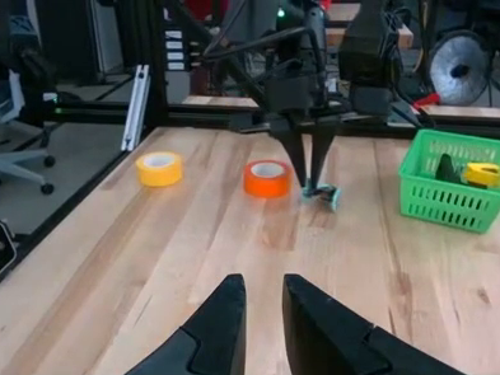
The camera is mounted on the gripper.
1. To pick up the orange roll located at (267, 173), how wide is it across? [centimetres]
Approximately 5.8 centimetres.
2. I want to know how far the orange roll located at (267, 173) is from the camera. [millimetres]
541 millimetres or so.
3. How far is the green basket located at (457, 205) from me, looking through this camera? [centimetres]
43.5 centimetres.
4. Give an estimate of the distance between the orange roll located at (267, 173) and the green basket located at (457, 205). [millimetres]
Around 225 millimetres, point to point.
